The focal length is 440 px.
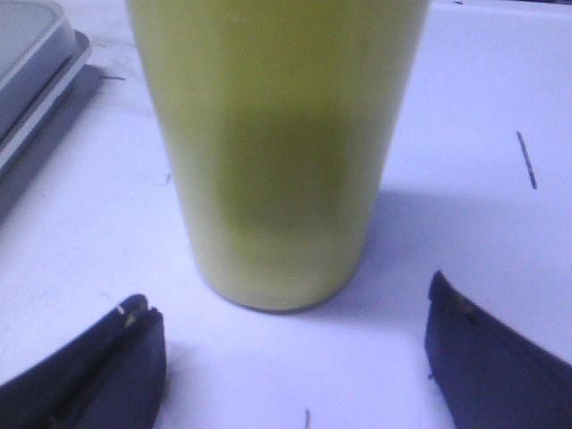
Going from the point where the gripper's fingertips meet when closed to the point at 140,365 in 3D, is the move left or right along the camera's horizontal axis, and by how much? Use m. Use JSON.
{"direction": "left", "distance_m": 0.036}

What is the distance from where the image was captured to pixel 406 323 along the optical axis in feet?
0.48

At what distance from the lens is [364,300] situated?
151 mm

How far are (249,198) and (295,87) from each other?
3.4 centimetres

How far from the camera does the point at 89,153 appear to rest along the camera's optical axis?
19.8cm

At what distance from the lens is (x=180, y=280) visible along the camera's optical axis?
0.507 feet

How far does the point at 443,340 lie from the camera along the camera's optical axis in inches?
4.11

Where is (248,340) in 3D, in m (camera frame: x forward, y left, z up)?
(0.140, 0.011, -0.043)

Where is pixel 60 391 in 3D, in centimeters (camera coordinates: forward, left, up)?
(7.2, 3.6, -3.0)

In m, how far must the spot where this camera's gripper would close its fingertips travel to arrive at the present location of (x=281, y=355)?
0.03

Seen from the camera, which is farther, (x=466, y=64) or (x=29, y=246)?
(x=466, y=64)

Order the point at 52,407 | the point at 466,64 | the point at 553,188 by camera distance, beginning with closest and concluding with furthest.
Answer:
the point at 52,407, the point at 553,188, the point at 466,64

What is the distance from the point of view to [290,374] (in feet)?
0.44

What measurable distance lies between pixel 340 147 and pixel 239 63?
0.103 ft

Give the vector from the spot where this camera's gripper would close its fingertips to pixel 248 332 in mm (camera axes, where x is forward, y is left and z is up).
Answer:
(26, 14, -10)

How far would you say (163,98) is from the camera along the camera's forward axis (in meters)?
0.10

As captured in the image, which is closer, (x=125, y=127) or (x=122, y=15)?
(x=125, y=127)

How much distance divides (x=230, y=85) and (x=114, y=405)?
6.8 centimetres

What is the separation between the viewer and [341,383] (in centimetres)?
13.2

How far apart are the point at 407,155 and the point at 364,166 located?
0.10 meters

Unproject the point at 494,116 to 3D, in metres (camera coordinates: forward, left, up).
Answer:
(0.224, -0.106, 0.044)

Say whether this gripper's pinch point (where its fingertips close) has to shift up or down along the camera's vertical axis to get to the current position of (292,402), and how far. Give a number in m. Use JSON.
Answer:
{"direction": "down", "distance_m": 0.025}

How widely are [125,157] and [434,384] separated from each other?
152mm

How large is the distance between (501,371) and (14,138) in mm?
181

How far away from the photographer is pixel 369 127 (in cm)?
10.3

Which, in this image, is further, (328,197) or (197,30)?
(328,197)

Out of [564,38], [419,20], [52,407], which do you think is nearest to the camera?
[52,407]
